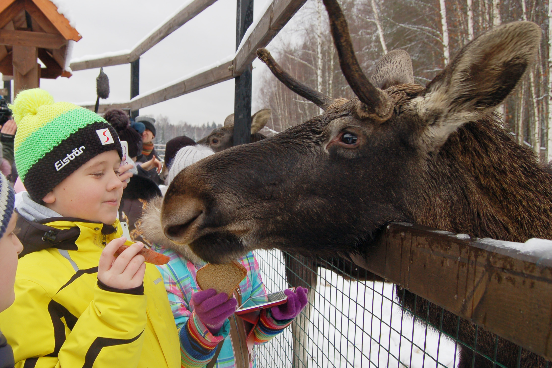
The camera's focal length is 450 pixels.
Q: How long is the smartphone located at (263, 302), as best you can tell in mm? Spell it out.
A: one hundred forty-six millimetres
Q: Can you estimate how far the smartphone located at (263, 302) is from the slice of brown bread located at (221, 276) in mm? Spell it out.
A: three hundred millimetres
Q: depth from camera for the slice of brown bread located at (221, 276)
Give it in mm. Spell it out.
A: eight hundred seventy-two millimetres
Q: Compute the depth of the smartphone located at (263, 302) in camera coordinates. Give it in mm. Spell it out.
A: one thousand one hundred thirty millimetres
